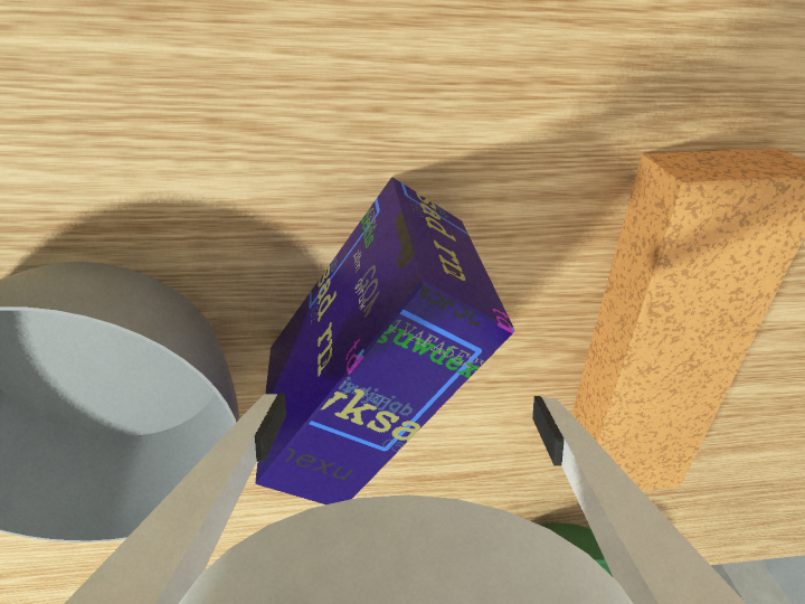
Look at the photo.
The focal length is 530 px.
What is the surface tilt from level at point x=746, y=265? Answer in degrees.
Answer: About 0°
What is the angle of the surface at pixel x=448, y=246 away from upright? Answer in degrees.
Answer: About 0°
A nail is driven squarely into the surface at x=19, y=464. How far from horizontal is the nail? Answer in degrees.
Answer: About 17°
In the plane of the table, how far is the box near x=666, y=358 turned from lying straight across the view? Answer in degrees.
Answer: About 90°
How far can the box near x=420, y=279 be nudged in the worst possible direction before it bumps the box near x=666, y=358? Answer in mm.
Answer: About 66 mm
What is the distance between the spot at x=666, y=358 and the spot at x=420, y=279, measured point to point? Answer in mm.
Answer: About 139 mm
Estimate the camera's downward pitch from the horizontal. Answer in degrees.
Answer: About 54°
